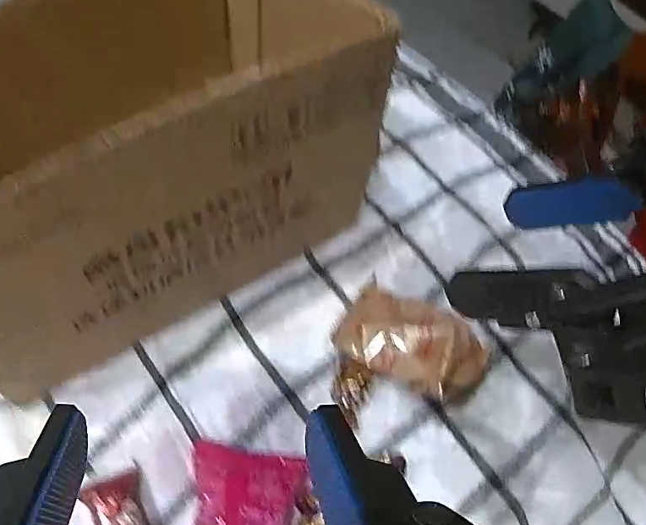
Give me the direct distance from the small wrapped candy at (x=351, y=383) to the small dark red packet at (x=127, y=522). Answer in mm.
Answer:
130 mm.
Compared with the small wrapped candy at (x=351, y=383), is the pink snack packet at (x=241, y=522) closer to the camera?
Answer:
Yep.
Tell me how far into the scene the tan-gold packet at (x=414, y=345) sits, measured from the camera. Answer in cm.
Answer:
25.2 cm.
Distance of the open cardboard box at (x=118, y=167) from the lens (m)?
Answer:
0.162 m.
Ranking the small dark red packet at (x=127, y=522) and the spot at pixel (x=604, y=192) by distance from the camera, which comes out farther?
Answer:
The small dark red packet at (x=127, y=522).
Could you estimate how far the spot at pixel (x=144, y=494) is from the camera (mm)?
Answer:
227 mm.
